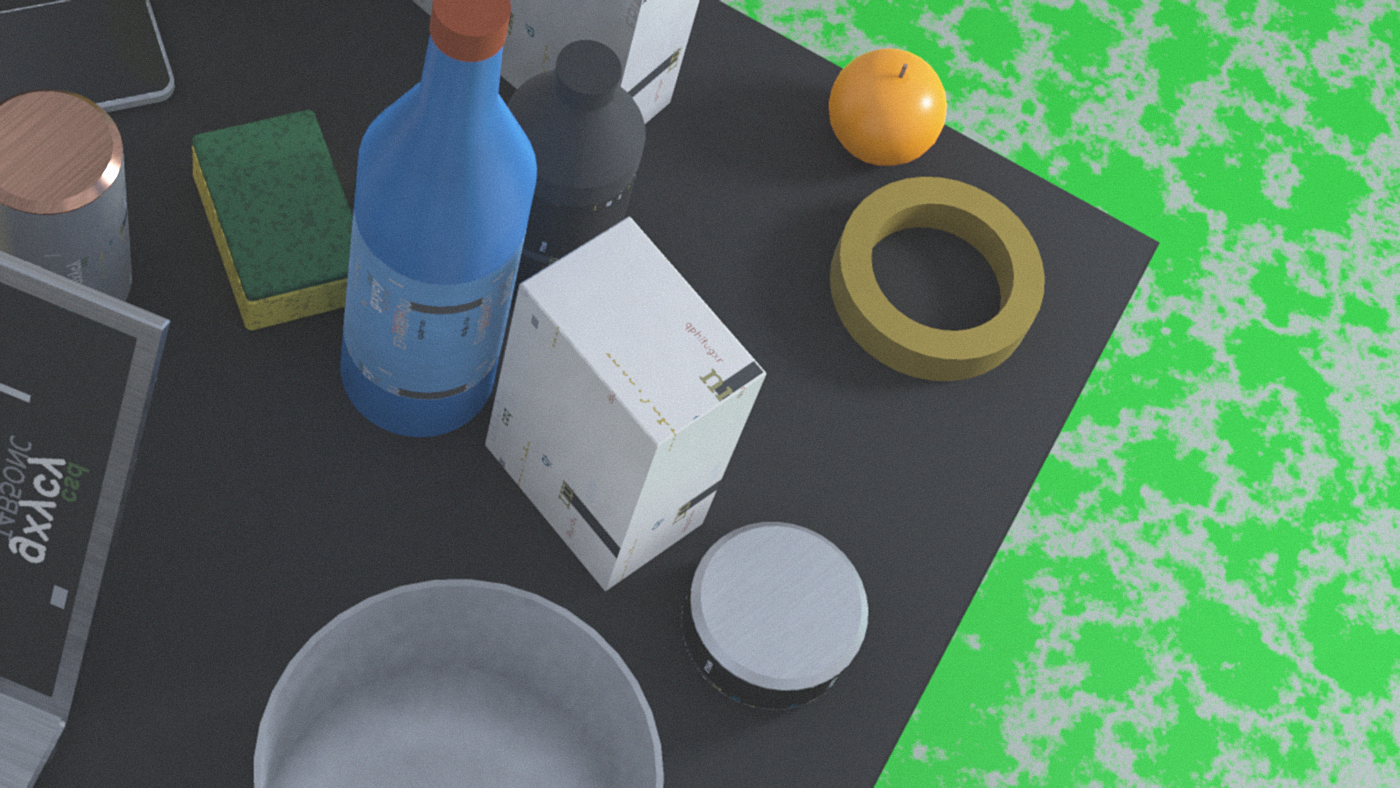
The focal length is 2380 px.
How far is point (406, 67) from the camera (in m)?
1.26
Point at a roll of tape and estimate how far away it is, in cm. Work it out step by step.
Pixel: (960, 220)
Edges: (843, 232), (1029, 325)
Apparent size = sqrt((1029 - 843)^2 + (325 - 232)^2) = 208 px
Physical size: about 10.7 cm
Distance from the camera = focal length * physical size / apparent size = 2380 * 10.7 / 208 = 122.4 cm
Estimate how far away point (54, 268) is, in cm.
108.8
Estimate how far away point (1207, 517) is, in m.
1.97
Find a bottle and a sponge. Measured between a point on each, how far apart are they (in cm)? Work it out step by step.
Bottle: pixel (437, 233), depth: about 99.3 cm
Sponge: pixel (276, 216), depth: about 116.0 cm
Difference in the image plane: about 9.9 cm
Depth difference = 116.0 - 99.3 = 16.7 cm
Straight-line distance = sqrt(difference in the image plane^2 + depth difference^2) = sqrt(9.9^2 + 16.7^2) = 19.4 cm
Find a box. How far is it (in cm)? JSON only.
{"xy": [619, 401], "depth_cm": 100.5}
